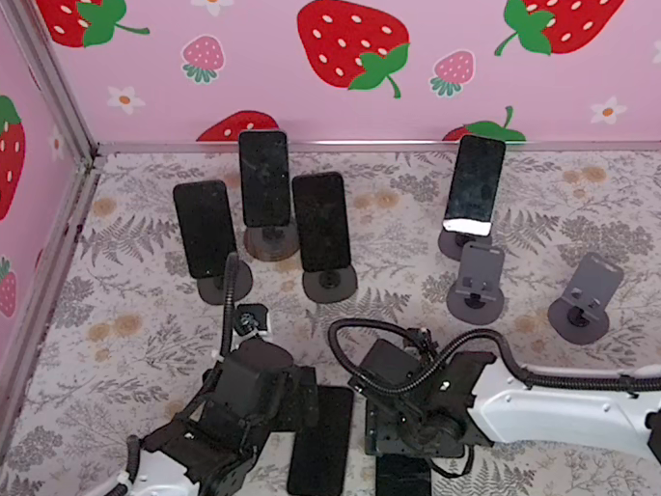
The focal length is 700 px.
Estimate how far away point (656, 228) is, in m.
1.124
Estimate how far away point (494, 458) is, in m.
0.889
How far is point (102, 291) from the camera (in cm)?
104.7
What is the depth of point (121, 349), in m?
0.988
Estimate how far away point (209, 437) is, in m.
0.655
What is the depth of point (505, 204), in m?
1.159
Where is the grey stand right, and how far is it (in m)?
(596, 280), 0.951 m
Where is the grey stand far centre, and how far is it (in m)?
(451, 240), 1.106 m
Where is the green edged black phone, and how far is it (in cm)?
(472, 203), 103.4 cm
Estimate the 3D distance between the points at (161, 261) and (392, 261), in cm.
35.6
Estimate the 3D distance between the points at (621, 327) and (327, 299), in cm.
42.8
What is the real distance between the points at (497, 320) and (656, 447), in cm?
53.7
